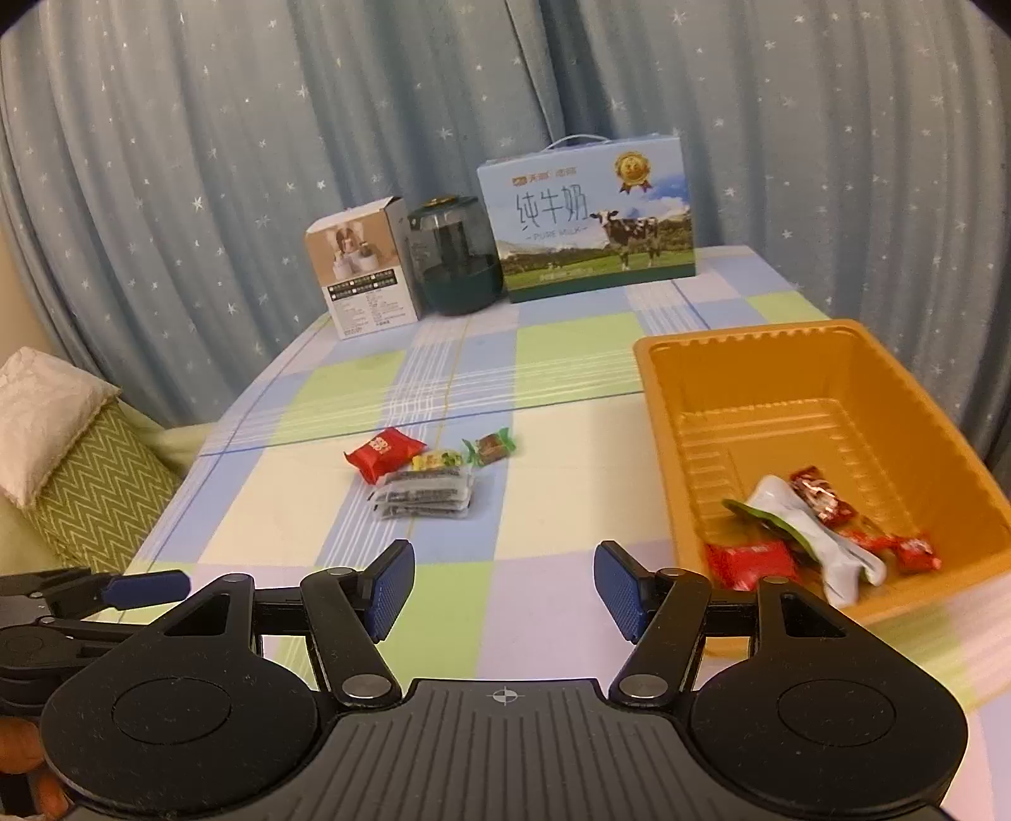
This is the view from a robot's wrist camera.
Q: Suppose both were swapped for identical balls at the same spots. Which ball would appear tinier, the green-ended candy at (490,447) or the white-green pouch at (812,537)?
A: the green-ended candy
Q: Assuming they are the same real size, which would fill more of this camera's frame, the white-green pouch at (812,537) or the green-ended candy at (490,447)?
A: the white-green pouch
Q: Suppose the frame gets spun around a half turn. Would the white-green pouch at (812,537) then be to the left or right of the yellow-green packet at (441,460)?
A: left
